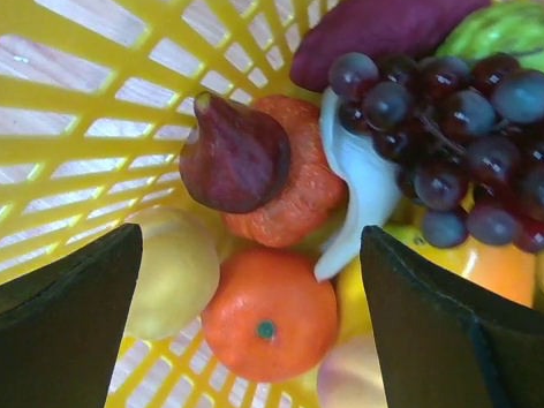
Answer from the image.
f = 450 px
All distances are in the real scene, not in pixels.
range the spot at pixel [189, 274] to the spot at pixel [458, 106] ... 143 mm.
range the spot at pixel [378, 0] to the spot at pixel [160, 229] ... 159 mm.
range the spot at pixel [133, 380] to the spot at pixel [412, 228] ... 148 mm.
